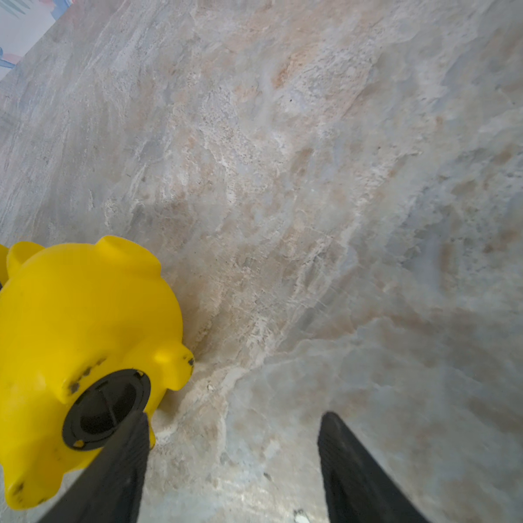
Does the black plug appear on the left or right relative to the tool tip?
Answer:
Left.
What is the forward (approach-axis) distance from the jaw tips to the black plug?
Answer:
3.2 cm.
